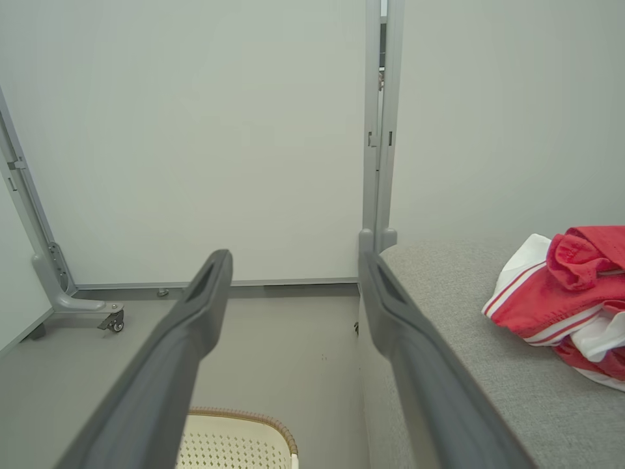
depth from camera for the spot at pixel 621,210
894 millimetres
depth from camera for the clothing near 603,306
278 millimetres
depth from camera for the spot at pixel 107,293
1018 millimetres
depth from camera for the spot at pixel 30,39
703 millimetres
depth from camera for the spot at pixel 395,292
92 millimetres
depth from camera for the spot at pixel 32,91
750 millimetres
